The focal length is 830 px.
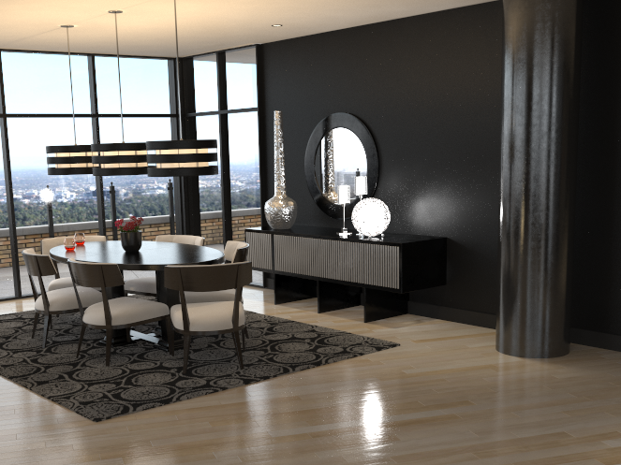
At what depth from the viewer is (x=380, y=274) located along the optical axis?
736 cm

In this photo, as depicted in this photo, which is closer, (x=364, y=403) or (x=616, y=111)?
(x=364, y=403)

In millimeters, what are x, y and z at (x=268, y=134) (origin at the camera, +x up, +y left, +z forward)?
(1089, 474, 9331)

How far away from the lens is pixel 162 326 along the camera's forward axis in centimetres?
665

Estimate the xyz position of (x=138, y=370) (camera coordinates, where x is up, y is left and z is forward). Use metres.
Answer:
(-1.01, 1.26, 5.96)

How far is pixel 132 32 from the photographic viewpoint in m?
8.08

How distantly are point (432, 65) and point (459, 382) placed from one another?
10.3 ft

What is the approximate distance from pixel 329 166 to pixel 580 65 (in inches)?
121

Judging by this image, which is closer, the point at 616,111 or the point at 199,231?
the point at 616,111

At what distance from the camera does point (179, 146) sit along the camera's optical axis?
19.8 feet

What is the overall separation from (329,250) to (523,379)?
2.68 metres

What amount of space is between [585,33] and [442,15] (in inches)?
55.2

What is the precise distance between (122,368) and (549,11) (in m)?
3.96

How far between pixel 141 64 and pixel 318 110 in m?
2.68

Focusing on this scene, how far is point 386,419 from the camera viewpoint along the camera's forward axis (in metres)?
4.85

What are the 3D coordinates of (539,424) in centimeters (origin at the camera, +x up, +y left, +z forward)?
(-110, -131, 473)

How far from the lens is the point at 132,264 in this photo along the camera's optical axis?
6.19 m

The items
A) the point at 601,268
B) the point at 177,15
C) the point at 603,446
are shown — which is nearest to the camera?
the point at 603,446

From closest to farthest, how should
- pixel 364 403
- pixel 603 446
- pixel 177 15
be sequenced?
pixel 603 446 → pixel 364 403 → pixel 177 15

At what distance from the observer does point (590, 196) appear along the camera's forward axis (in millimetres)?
6478

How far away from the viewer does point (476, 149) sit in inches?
285

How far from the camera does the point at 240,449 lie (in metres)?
4.38

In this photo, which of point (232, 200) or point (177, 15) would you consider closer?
point (177, 15)
